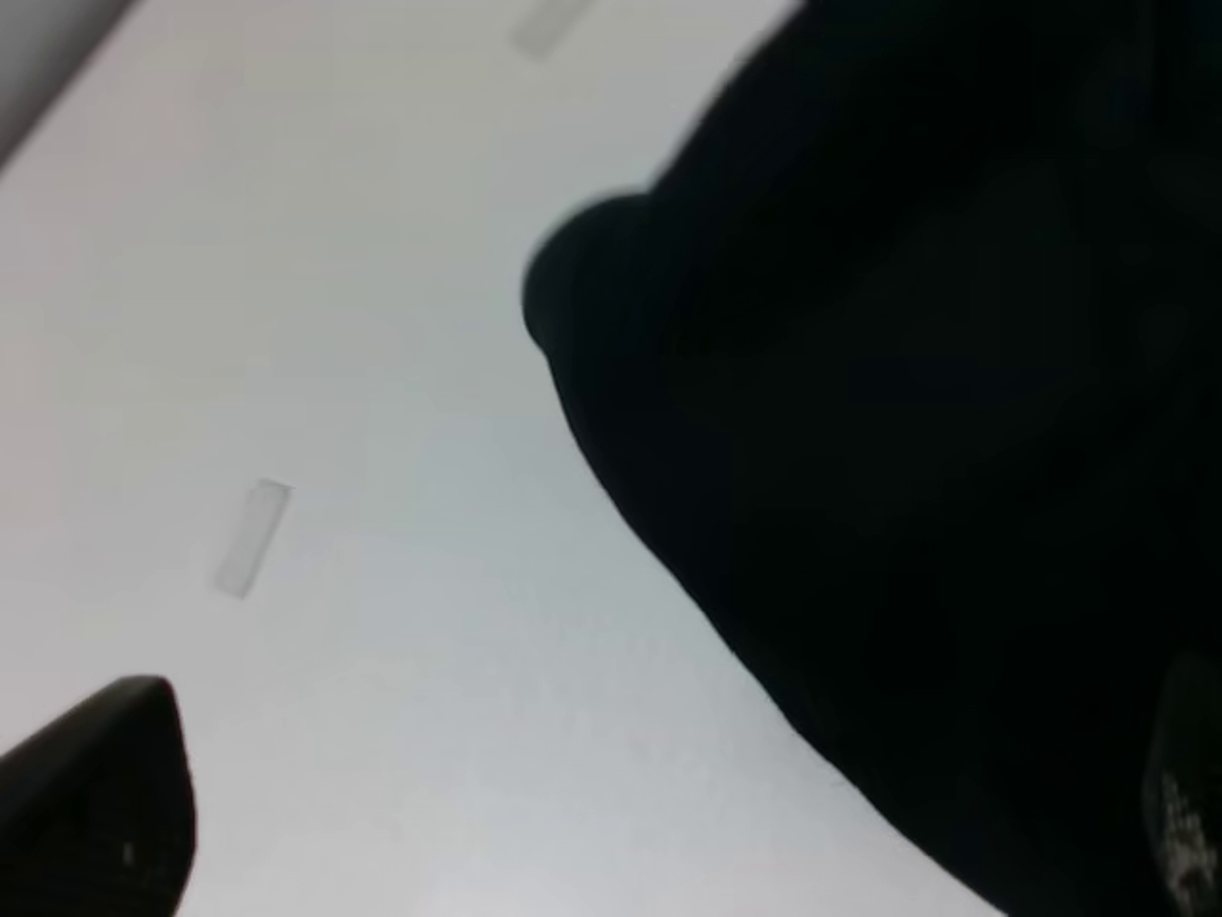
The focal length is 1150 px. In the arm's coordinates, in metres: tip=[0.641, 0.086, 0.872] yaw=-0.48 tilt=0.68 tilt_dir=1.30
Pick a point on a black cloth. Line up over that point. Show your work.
Black cloth: at (881, 362)
Spot straight below the gripper: (735, 760)
Error right in the picture: about 0.037 m
Error up in the picture: about 0.088 m
Picture right, in the arm's axes = (cos(yaw), sin(yaw)) = (cos(-0.48), sin(-0.48)) = (0.887, -0.462)
Picture up, in the arm's axes = (-sin(yaw), cos(yaw)) = (0.462, 0.887)
Move = error right * picture right + error up * picture up = 0.037 * (0.887, -0.462) + 0.088 * (0.462, 0.887) = (0.073, 0.061) m
Target = tip + move = (0.641, 0.086) + (0.073, 0.061) = (0.714, 0.147) m
Distance to move = sqrt(0.073^2 + 0.061^2) = 0.095 m
Lined up already (within 0.02 m)? 0.095 >= 0.02, so no
